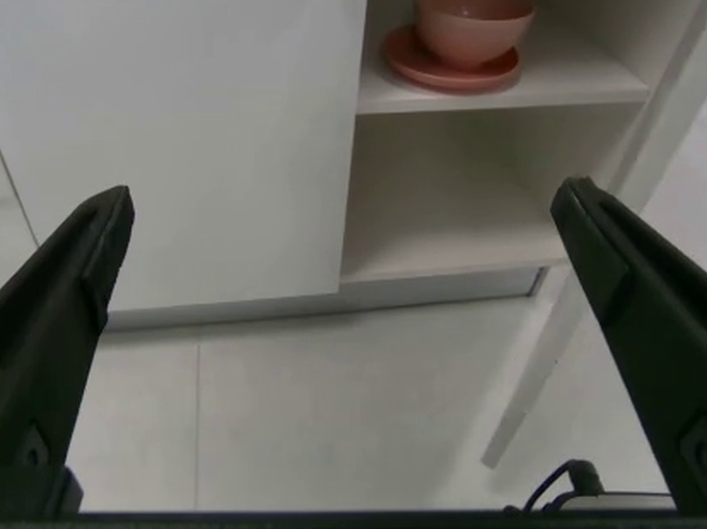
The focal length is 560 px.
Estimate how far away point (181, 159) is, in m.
0.63
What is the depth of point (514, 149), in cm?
98.5
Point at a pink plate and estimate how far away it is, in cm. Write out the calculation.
Position in the image: (449, 74)
Opposite edges: (381, 49), (518, 80)
Size in the image = √((518 - 381)² + (80 - 49)²) = 140 px
Actual size ≈ 17.4 cm
Depth = focal length × actual size / size in the image = 560 × 17.4 / 140 = 69.6 cm
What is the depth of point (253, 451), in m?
0.75
